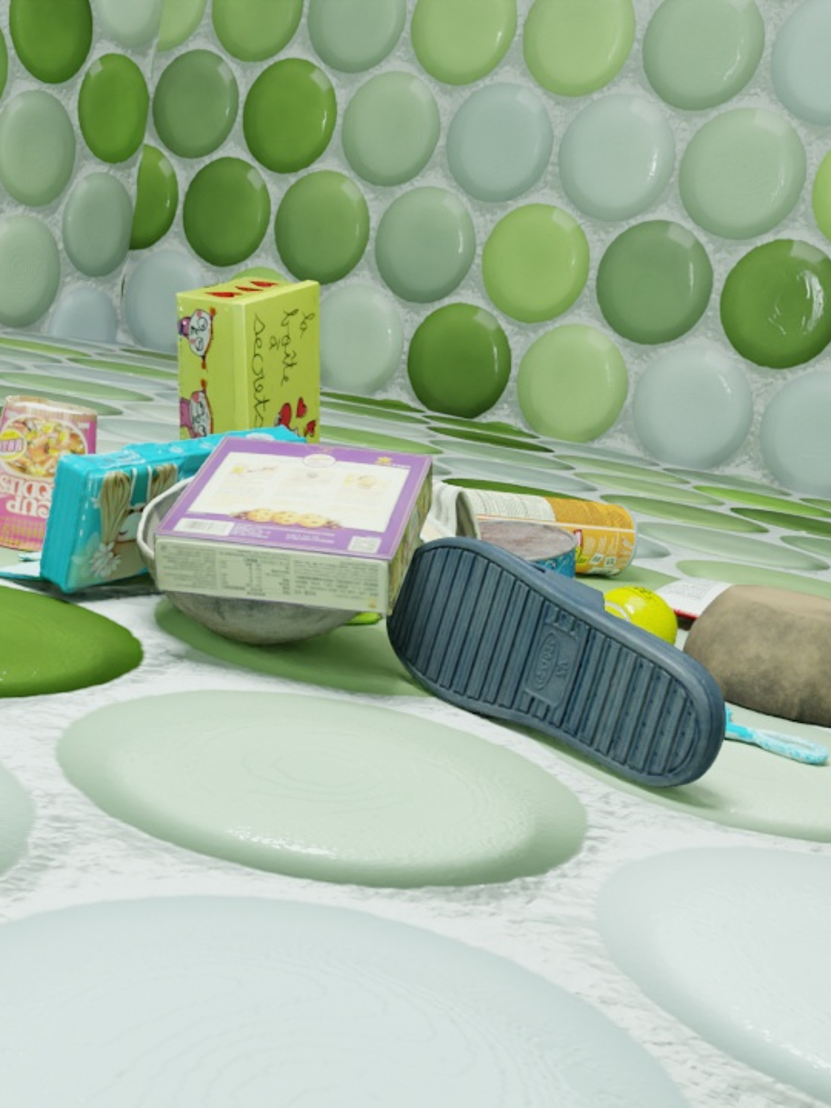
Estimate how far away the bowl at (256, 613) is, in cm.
94.2
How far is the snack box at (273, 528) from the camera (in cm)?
87.8
